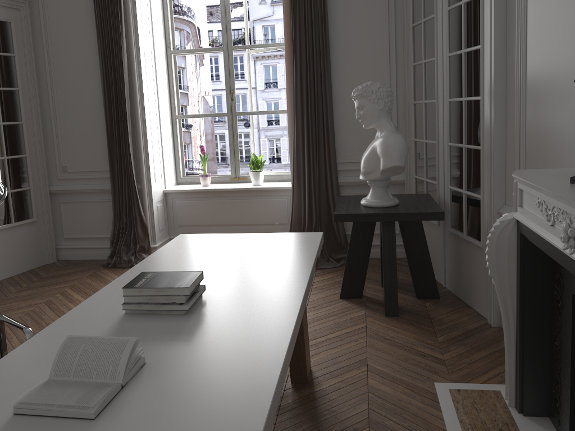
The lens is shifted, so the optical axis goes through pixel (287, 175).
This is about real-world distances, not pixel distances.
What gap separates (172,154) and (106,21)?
5.25 feet

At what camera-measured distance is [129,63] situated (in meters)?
5.04

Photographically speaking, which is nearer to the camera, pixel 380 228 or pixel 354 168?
pixel 380 228

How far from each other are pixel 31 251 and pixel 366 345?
12.1ft

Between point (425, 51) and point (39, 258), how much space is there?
4334mm

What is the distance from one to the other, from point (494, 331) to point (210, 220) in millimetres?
3227

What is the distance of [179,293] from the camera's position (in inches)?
72.1

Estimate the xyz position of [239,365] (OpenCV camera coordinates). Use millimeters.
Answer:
(-140, 554, 1447)

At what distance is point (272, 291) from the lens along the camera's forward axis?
203 cm

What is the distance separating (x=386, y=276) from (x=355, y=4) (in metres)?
2.59

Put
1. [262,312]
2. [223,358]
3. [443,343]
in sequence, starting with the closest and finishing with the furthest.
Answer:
[223,358], [262,312], [443,343]

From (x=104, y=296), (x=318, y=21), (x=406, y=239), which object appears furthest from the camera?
(x=318, y=21)

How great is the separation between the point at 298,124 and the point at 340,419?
115 inches

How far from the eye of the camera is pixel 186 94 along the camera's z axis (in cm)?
847

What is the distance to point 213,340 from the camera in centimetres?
161

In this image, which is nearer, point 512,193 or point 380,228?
point 512,193

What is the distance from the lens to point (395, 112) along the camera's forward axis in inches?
186

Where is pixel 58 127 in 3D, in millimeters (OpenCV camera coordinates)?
(-2420, -503, 5248)

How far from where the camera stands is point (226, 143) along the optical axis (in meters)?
8.61

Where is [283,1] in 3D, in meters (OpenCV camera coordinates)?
(-0.04, -1.67, 4.75)

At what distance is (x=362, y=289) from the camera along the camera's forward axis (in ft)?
12.7

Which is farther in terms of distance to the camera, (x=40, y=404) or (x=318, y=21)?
(x=318, y=21)

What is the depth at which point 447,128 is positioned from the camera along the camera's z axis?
3785 mm
